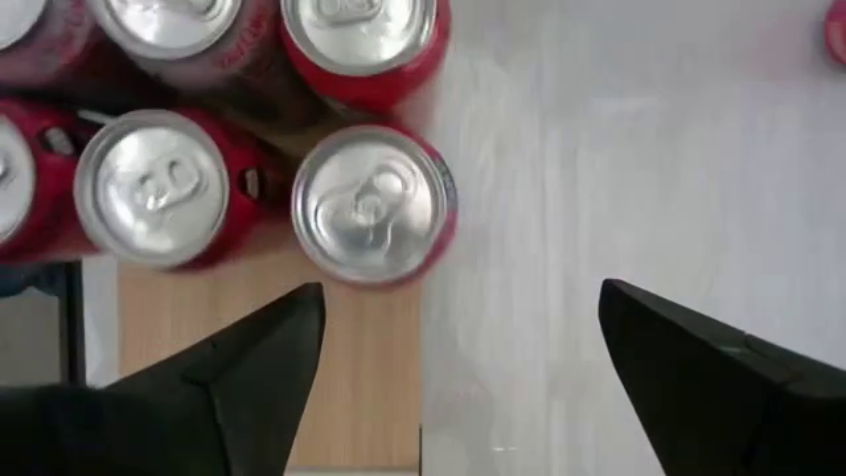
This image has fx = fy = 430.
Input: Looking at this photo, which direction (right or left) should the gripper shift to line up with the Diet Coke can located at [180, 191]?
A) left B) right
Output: A
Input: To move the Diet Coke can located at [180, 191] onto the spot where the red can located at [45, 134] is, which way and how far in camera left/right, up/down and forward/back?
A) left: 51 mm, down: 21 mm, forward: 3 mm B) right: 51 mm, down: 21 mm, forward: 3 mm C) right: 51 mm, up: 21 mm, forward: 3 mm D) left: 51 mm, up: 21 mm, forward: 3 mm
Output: D
